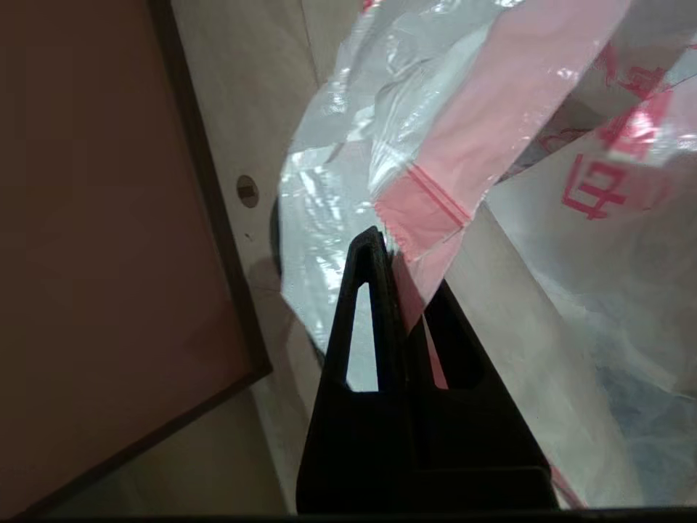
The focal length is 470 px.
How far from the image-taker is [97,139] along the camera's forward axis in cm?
69.4

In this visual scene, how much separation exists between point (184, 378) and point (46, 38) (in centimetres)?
55.4

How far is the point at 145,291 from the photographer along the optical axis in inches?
29.91

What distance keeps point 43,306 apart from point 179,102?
0.376m

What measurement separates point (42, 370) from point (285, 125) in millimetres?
483

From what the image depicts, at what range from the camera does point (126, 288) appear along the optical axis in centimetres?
73.8

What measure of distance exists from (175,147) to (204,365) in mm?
383

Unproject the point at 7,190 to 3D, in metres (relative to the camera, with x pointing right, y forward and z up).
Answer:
(-0.452, 0.616, 0.094)

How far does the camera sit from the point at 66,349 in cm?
67.7

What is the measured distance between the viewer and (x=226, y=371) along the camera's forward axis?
2.867 ft

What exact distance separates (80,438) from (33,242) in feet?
0.972

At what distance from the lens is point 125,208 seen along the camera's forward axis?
28.71 inches

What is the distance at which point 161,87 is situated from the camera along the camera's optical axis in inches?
29.77

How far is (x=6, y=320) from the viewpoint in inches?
24.47

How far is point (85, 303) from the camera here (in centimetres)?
69.4

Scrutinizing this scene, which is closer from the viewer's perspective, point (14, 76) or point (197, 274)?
point (14, 76)

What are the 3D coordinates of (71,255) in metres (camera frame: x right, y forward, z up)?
(-0.402, 0.677, 0.009)

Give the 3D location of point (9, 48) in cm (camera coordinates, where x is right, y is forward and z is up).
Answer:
(-44.4, 61.0, 27.9)

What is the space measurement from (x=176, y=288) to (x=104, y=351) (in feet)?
0.480
